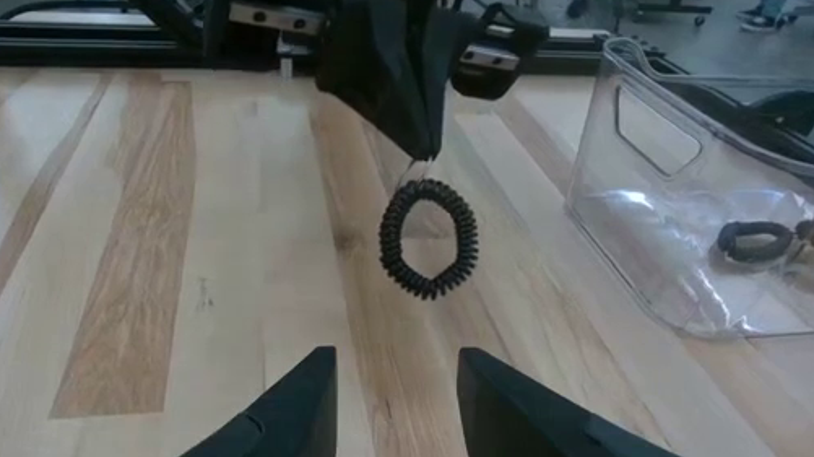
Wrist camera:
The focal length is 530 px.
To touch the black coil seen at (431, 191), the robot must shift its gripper 2.5 centimeters right, 0.8 centimeters up and 14.0 centimeters forward.
